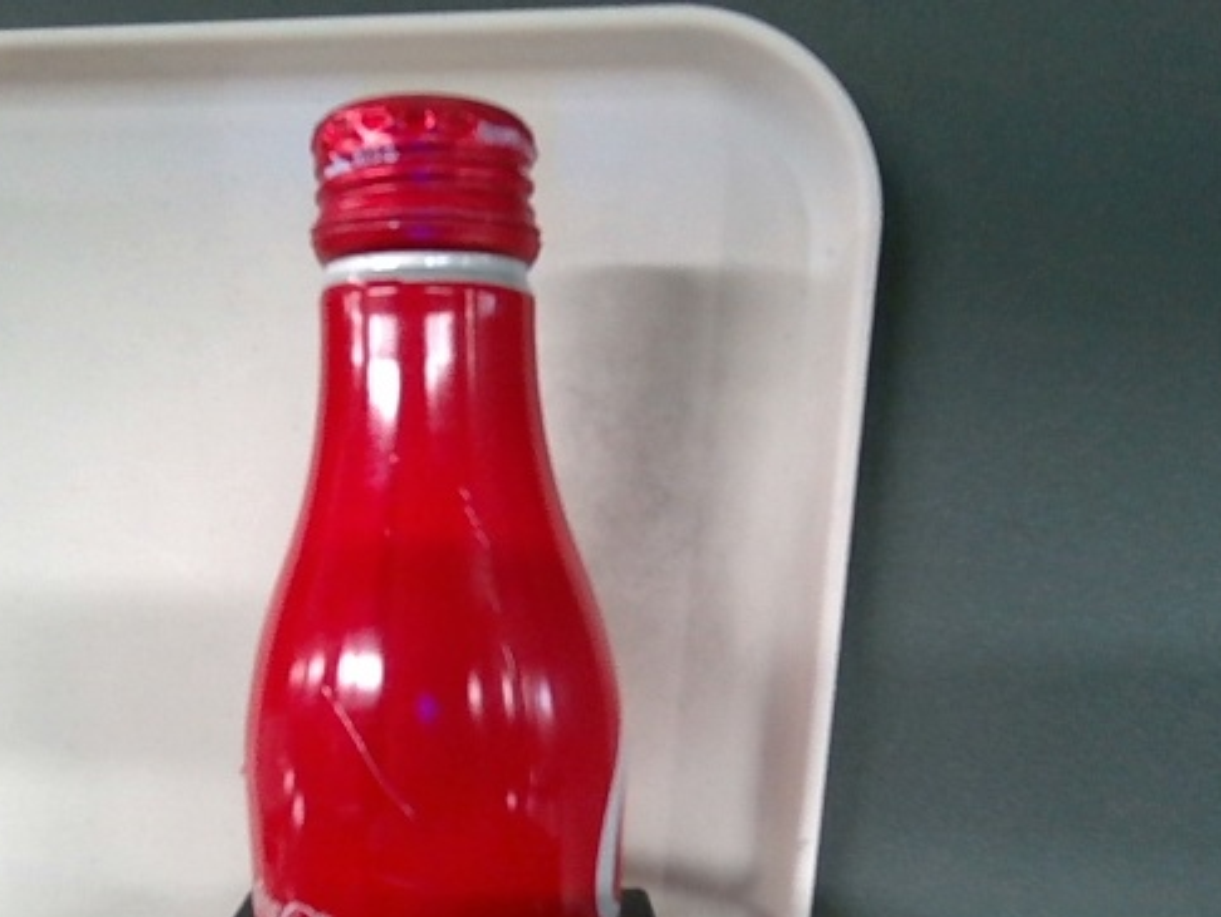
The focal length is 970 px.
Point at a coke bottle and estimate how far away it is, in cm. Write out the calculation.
Position in the image: (430, 747)
Edge pixels: (262, 650), (606, 650)
Size in the image = 606 - 262 = 344 px
Physical size ≈ 4.2 cm
Distance from the camera = focal length * physical size / size in the image = 970 * 4.2 / 344 = 11.8 cm
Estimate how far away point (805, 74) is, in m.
0.161
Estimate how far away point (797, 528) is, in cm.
16.9
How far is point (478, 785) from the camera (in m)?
0.111
